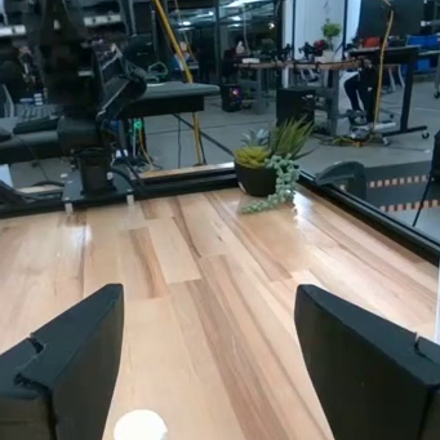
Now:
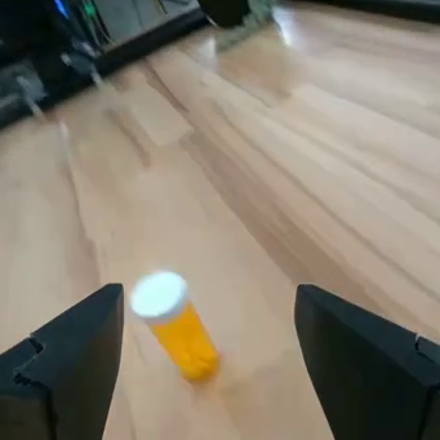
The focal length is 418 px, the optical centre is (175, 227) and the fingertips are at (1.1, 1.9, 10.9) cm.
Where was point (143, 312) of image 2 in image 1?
out of view
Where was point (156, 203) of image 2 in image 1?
[150, 332]
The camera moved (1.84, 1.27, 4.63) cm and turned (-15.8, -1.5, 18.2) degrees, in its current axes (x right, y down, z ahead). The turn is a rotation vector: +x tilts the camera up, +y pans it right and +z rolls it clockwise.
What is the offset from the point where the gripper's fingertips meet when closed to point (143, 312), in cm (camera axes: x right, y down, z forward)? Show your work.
Match in image 1: out of view, so can't triangulate
Estimated depth ≈ 18.4 cm
Right of the camera = (x - centre x) × depth / focal length = (143 - 175) × 18.4 / 418 = -1.4 cm
Down from the camera = (y - centre y) × depth / focal length = (312 - 227) × 18.4 / 418 = 3.7 cm
From the fingertips = (right, down, depth) - fingertips = (-1.4, 3.7, 18.4) - (1.1, 1.9, 10.9) = (-2.5, 1.8, 7.5) cm
Between the fingers? no
